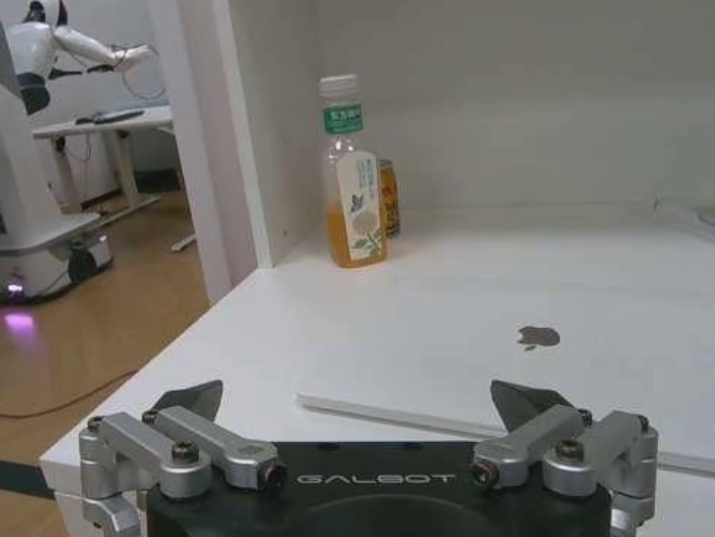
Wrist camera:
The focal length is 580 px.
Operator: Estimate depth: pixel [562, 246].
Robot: Around 64.2 cm.
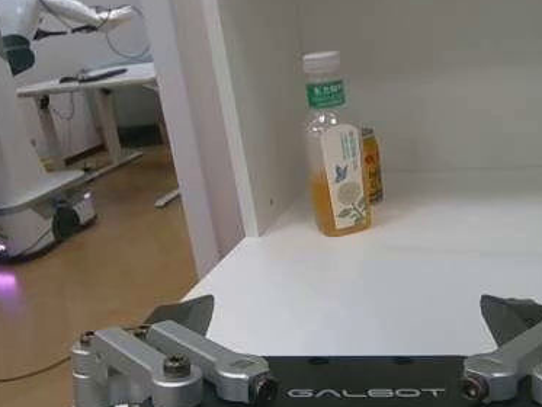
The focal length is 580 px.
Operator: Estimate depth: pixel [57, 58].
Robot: Around 418.3 cm.
